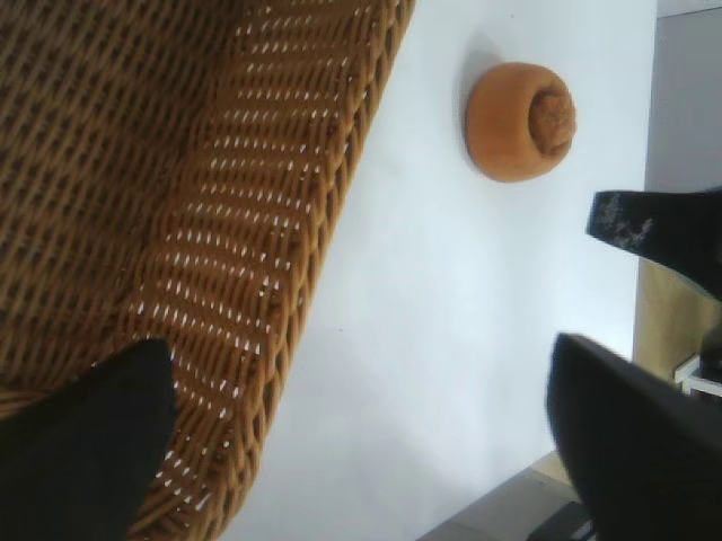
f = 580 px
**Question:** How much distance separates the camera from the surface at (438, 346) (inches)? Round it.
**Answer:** roughly 16 in

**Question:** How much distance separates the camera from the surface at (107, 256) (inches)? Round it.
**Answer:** roughly 10 in

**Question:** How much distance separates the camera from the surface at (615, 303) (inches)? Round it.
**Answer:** roughly 25 in

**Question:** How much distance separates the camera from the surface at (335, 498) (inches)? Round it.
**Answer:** roughly 14 in

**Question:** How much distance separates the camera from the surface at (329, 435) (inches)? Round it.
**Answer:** roughly 14 in

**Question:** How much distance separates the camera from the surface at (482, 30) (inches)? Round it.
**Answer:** roughly 16 in

